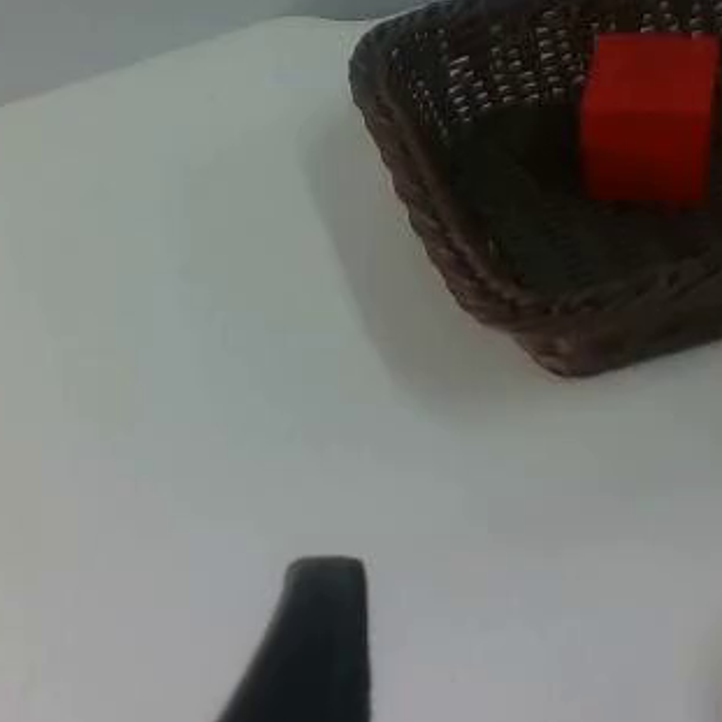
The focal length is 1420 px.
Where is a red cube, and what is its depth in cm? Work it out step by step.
Pixel: (651, 87)
Edges: (644, 200), (652, 35)
Size in the image = sqrt((652 - 644)**2 + (200 - 35)**2) = 165 px
Actual size ~ 6.7 cm
Distance from the camera = focal length * actual size / size in the image = 1420 * 6.7 / 165 = 57.7 cm
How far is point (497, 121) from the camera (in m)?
0.636
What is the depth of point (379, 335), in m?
0.588
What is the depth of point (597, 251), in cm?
57.8
